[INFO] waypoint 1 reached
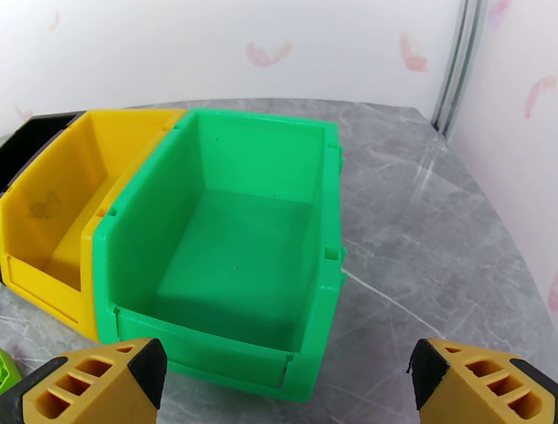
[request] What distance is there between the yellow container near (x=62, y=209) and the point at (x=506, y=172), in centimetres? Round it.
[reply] about 52 centimeters
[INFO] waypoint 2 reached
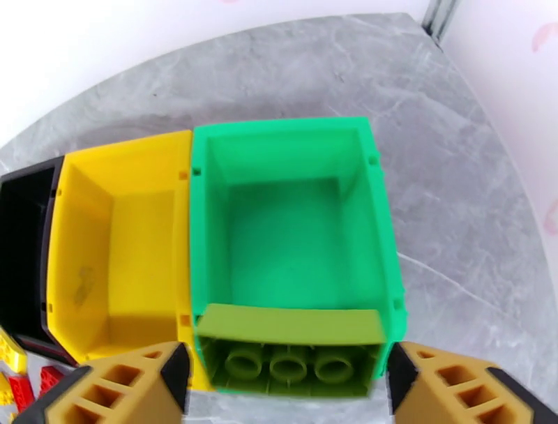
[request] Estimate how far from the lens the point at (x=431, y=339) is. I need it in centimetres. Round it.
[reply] about 22 centimeters
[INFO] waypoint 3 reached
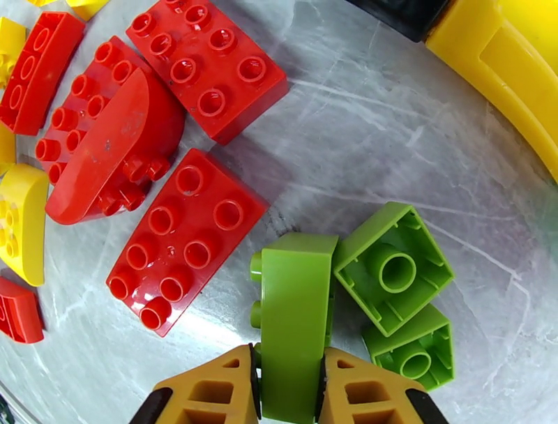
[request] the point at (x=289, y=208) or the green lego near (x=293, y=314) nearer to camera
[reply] the green lego near (x=293, y=314)
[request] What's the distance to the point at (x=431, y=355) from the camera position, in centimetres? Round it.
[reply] about 10 centimeters
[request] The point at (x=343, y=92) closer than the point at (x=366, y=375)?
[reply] no
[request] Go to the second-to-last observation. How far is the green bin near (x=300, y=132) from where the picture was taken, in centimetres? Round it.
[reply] about 19 centimeters
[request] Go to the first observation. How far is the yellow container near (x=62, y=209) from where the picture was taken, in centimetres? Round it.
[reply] about 20 centimeters
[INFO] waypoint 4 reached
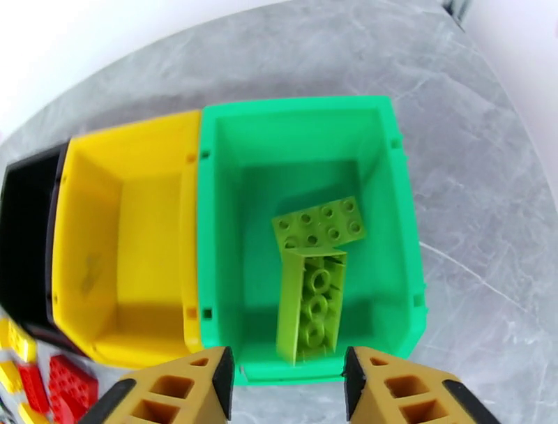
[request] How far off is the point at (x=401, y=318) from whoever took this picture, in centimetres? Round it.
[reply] about 15 centimeters
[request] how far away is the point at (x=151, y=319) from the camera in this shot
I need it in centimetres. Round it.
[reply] about 22 centimeters
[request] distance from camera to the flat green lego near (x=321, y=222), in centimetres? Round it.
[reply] about 21 centimeters
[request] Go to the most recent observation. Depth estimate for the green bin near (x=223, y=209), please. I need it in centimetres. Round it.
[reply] about 18 centimeters
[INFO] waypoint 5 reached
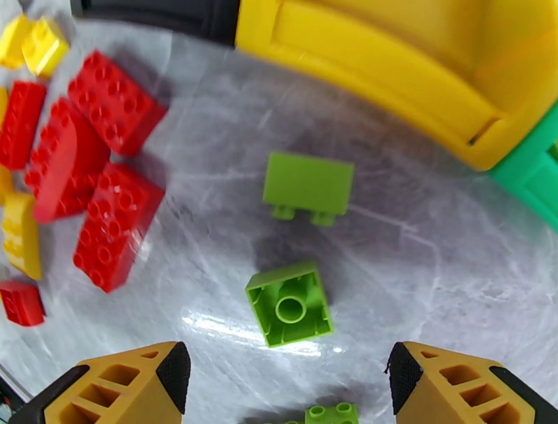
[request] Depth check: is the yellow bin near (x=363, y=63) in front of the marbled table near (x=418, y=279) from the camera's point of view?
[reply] yes
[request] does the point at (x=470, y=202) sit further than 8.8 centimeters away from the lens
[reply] yes
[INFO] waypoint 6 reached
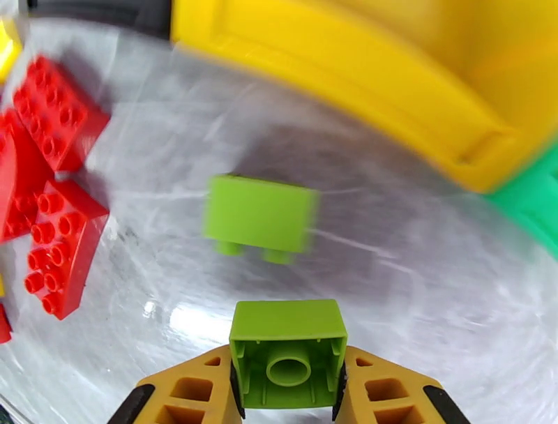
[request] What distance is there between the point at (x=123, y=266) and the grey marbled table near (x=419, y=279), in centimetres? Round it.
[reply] about 14 centimeters
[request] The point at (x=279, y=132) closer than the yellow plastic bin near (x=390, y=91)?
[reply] no
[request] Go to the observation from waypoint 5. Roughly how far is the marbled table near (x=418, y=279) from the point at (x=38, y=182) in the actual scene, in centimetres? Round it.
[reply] about 23 centimeters
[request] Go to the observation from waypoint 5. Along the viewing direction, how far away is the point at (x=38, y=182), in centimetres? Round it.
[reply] about 13 centimeters
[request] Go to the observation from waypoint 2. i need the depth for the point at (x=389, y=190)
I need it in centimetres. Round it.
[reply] about 26 centimeters
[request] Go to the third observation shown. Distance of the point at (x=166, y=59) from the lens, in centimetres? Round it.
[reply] about 9 centimeters
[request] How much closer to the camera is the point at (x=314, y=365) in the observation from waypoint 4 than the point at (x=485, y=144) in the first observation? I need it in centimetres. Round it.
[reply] 19 centimeters
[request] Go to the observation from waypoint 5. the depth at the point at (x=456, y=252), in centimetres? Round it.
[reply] about 14 centimeters
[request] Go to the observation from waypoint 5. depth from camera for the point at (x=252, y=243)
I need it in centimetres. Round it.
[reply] about 14 centimeters
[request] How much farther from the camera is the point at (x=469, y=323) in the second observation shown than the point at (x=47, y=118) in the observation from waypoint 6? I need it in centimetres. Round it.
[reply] 13 centimeters
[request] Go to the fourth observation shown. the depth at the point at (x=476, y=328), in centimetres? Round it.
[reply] about 20 centimeters
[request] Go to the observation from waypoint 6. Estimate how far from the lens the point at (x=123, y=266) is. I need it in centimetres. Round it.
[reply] about 12 centimeters
